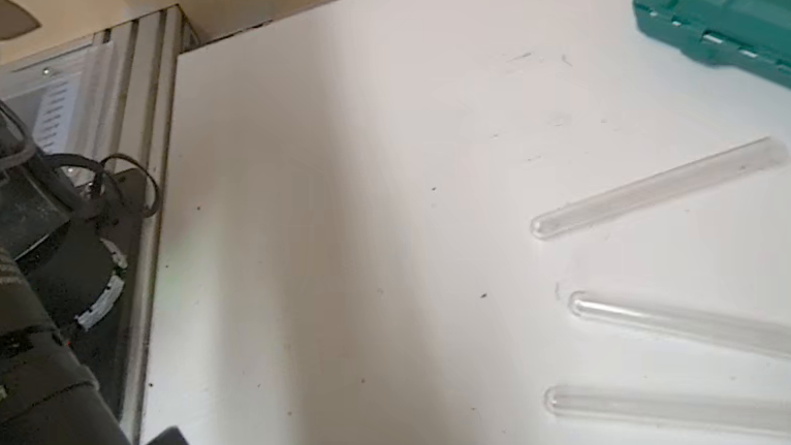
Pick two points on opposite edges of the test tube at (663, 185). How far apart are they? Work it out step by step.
Actual size ≈ 15.6 cm
Opposite edges: (531, 227), (784, 147)
Apparent size = √((784 − 531)² + (227 − 147)²) = 265 px
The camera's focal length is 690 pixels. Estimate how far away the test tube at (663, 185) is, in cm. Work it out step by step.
Distance = focal length × actual size / apparent size = 690 × 15.6 / 265 = 40.6 cm
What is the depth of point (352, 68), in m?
0.57
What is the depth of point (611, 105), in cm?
46.9
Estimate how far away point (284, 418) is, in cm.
39.0
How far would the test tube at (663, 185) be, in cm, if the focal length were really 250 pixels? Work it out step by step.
Distance = focal length × actual size / apparent size = 250 × 15.6 / 265 = 14.7 cm
